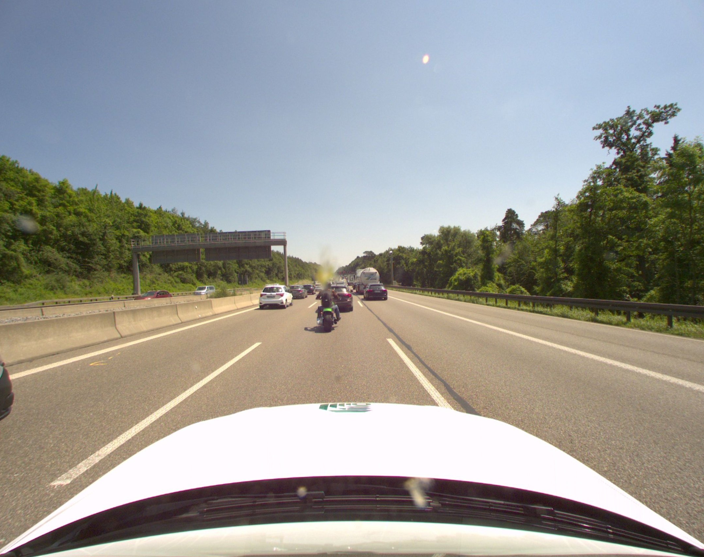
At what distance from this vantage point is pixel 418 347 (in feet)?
24.6

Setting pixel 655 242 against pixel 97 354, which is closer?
pixel 97 354

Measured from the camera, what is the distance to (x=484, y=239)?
46853 mm

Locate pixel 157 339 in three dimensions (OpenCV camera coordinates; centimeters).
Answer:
(-573, 178, 912)

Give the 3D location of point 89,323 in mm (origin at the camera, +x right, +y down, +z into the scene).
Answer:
(-7050, 1192, 8248)

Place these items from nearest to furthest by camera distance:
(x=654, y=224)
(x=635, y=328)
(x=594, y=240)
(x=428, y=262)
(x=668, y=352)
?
(x=668, y=352) < (x=635, y=328) < (x=654, y=224) < (x=594, y=240) < (x=428, y=262)

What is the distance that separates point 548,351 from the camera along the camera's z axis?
6.91 m

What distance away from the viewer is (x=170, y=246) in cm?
4316

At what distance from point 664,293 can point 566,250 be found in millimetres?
9232

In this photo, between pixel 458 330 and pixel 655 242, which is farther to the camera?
pixel 655 242

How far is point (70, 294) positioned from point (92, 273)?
962cm

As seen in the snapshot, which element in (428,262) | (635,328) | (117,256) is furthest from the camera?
(428,262)

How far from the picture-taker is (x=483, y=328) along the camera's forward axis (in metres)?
10.4

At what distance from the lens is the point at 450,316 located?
14.2m

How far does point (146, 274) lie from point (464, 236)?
6011cm

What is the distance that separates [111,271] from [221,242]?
756 inches

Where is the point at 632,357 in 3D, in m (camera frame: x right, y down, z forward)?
(5.37, 1.50, 6.29)

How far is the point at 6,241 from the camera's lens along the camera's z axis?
31.6 meters

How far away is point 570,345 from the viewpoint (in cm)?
758

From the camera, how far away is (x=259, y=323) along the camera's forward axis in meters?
12.6

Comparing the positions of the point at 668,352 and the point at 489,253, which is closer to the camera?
the point at 668,352

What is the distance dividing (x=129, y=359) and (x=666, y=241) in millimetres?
32483

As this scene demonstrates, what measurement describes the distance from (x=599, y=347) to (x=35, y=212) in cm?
5193
